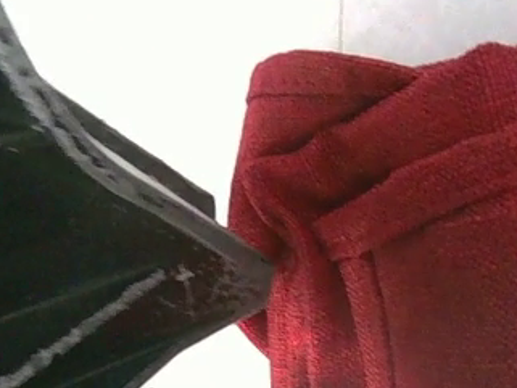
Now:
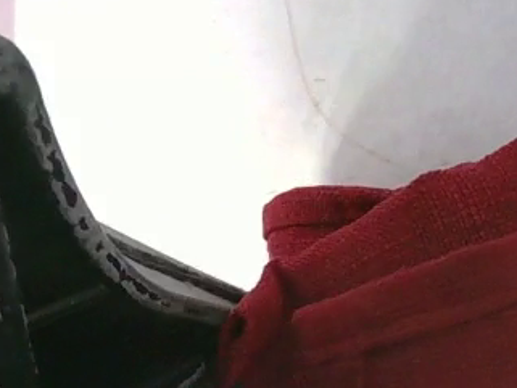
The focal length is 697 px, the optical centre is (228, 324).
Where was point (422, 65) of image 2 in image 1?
hidden
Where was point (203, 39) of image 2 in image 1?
out of view
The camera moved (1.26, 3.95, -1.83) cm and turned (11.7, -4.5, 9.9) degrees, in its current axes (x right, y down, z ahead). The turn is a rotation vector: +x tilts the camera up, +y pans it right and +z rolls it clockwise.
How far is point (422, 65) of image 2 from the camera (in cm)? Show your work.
Same point in image 1: hidden, so can't triangulate
Depth ≈ 16.0 cm
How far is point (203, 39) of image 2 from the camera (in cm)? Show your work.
Same point in image 1: out of view, so can't triangulate
Depth ≈ 23.1 cm
